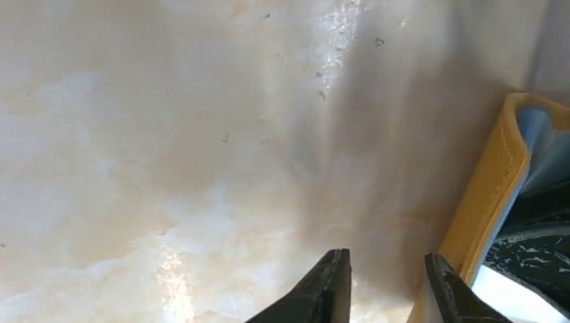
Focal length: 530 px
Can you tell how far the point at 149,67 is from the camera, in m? about 0.144 m
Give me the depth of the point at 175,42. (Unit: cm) about 14.2 cm
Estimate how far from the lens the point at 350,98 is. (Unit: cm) about 16.2 cm
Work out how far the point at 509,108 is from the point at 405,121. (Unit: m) about 0.034 m
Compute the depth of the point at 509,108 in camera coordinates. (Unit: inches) about 6.4 in
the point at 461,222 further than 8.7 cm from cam yep
